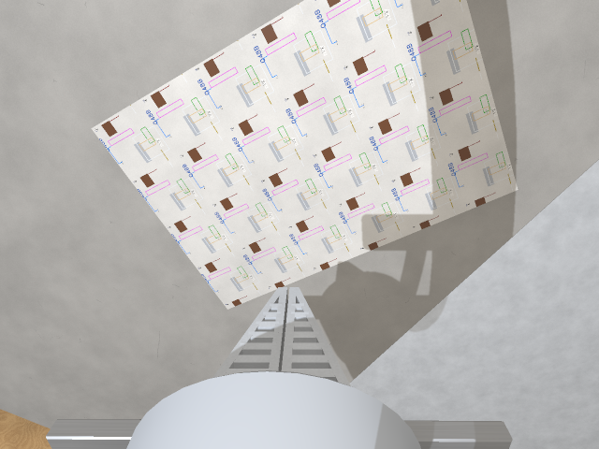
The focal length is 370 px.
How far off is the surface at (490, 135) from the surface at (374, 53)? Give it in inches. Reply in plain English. Straight-line distance, the surface at (374, 53) to the surface at (490, 135): 4.5 in.
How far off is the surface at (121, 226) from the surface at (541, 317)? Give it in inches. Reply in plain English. Straight-line distance, the surface at (541, 317) to the surface at (121, 226): 52.5 in.
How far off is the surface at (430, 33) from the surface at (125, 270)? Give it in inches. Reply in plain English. Straight-line distance, the surface at (125, 270) to the surface at (430, 33): 13.4 in.
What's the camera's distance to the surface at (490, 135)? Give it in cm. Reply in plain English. Seen from the camera, the surface at (490, 135) lies at a depth of 29.6 cm.
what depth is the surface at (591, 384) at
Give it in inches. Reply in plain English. The surface at (591, 384) is at a depth of 52.9 in.
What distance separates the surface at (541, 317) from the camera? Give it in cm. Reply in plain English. The estimated depth of the surface at (541, 317) from the camera is 121.0 cm.
